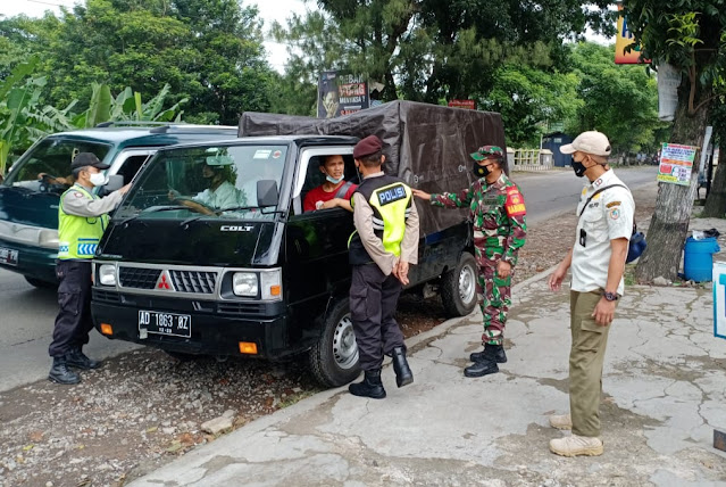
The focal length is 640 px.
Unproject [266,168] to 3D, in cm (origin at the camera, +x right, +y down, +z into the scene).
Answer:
(-72, -56, 479)

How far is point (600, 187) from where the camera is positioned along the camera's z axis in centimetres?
373

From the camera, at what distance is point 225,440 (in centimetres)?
397

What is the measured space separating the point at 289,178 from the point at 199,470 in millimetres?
2063

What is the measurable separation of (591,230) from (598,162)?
0.41m

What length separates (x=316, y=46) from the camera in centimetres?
1925

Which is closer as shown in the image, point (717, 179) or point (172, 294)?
point (172, 294)

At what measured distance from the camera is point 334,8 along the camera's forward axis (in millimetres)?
19219

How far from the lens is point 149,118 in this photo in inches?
560

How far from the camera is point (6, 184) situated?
24.6 ft

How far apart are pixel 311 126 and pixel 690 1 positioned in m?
4.51

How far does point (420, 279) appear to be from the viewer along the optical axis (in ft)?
19.3

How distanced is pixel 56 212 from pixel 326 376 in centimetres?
390

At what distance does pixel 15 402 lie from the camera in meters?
4.81

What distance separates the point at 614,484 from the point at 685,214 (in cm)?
578

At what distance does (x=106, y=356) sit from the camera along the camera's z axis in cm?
584

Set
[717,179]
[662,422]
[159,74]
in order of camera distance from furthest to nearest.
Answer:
[159,74] → [717,179] → [662,422]

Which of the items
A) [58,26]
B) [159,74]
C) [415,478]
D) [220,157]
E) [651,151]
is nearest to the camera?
[415,478]

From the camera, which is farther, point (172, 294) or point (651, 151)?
point (651, 151)

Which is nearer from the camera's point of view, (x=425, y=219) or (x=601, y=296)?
(x=601, y=296)

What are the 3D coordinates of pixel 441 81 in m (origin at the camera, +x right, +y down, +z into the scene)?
(2.46, -5.09, 20.19)

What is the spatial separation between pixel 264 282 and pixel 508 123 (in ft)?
94.0

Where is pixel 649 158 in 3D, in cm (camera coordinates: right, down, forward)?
(3333, -985, 7481)
